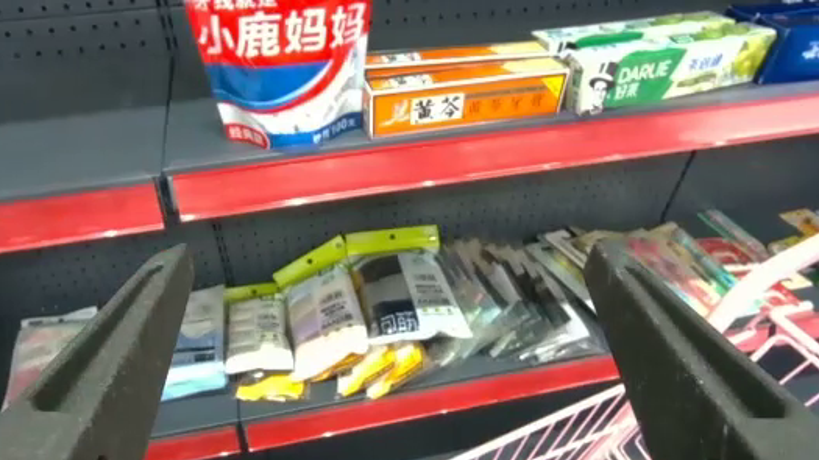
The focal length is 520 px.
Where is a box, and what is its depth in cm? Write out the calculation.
Location: (450, 99)
Edge pixels: (363, 109), (566, 82)
Apparent size = sqrt((566 - 363)^2 + (109 - 82)^2) = 205 px
Physical size: about 19.0 cm
Depth = focal length * physical size / apparent size = 520 * 19.0 / 205 = 48.2 cm
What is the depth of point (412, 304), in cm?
74.7
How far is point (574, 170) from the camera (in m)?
0.884
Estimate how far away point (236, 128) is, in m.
0.458
